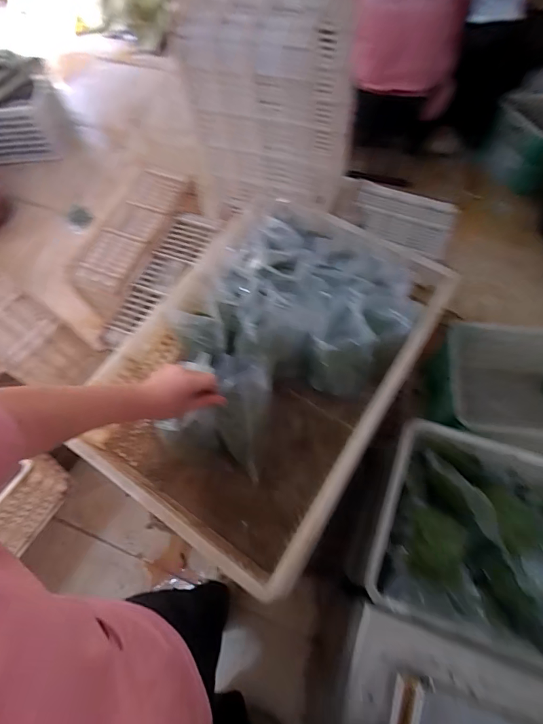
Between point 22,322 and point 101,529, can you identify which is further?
point 101,529

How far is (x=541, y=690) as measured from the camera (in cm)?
48.8

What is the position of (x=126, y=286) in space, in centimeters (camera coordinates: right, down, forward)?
(-37.4, -19.5, 100.6)

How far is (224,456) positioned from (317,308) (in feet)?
1.048

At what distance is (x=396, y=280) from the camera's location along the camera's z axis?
749 millimetres

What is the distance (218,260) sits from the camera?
0.768 m

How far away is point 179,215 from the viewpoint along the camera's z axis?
1109 millimetres

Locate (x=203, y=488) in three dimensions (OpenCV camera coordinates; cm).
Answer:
(-13.3, 25.0, 77.1)

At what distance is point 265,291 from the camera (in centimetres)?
71.7

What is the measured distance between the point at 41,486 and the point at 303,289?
0.844m

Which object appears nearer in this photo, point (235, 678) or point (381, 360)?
point (381, 360)

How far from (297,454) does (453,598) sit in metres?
0.379

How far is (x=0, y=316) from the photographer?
3.421 feet

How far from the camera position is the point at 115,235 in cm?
110.3

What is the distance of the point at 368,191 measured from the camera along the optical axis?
1.266 meters

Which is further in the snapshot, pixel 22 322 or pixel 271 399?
pixel 22 322

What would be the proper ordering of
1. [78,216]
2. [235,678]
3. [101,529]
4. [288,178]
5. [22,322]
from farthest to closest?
[78,216]
[101,529]
[235,678]
[22,322]
[288,178]

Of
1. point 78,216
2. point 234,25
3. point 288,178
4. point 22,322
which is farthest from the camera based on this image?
point 78,216

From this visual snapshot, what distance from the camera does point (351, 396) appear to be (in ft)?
2.594

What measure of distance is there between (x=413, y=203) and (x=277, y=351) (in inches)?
32.50

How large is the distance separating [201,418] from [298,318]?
0.824ft

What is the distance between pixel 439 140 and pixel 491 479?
1839 millimetres

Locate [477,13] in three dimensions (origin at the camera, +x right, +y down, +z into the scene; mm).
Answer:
(1024, -1730, 1940)
